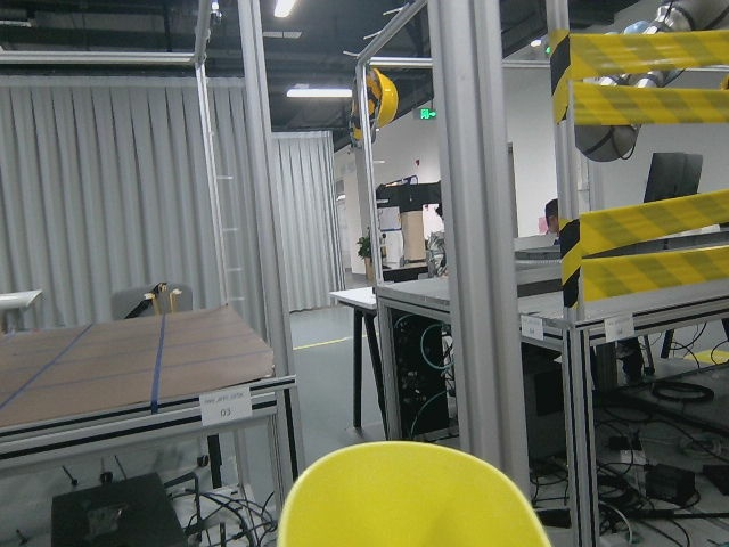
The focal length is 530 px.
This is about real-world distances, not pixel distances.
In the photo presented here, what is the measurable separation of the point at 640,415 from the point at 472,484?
8.081 ft

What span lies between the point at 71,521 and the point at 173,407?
85.5 centimetres

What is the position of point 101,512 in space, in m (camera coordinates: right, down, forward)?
(-0.715, 0.644, 1.435)

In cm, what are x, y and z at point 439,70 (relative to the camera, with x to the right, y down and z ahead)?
(4.4, -12.1, 31.1)

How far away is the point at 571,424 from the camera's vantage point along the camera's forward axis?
113.2cm

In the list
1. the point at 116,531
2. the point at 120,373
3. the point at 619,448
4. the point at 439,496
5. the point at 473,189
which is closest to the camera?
the point at 439,496

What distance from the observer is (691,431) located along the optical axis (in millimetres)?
2086

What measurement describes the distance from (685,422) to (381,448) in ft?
7.928

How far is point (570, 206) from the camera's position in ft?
3.599

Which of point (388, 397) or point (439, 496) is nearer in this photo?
point (439, 496)

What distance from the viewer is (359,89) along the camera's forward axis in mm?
2149

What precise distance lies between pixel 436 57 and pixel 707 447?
7.090 ft

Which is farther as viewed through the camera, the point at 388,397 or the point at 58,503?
the point at 388,397

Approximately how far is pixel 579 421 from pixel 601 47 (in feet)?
2.608

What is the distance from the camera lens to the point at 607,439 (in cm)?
206.9

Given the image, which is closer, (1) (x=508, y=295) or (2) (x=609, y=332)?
(1) (x=508, y=295)

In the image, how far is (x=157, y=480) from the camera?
1.599 m

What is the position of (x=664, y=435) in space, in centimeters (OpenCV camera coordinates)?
(117.5, 62.7, 206.4)

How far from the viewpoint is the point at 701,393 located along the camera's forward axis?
2433 millimetres

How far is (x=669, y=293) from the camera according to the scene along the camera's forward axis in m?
1.269

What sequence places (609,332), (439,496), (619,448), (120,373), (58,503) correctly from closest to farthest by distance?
(439,496) < (120,373) < (609,332) < (58,503) < (619,448)

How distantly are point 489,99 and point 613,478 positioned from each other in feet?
5.899

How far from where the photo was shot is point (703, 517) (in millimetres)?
1511
